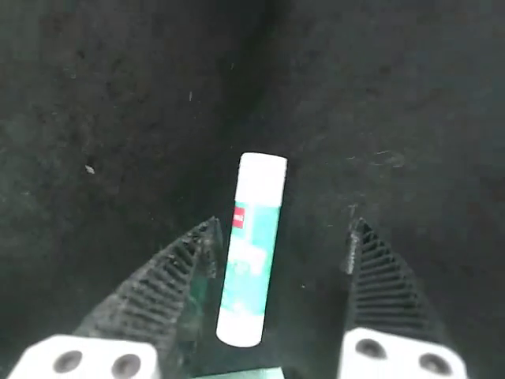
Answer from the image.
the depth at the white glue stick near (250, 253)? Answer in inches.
I'd say 6.1 in.
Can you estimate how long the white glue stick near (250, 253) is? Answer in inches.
Maybe 3.3 in.
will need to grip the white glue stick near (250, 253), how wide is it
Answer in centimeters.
I'd estimate 2.0 cm.
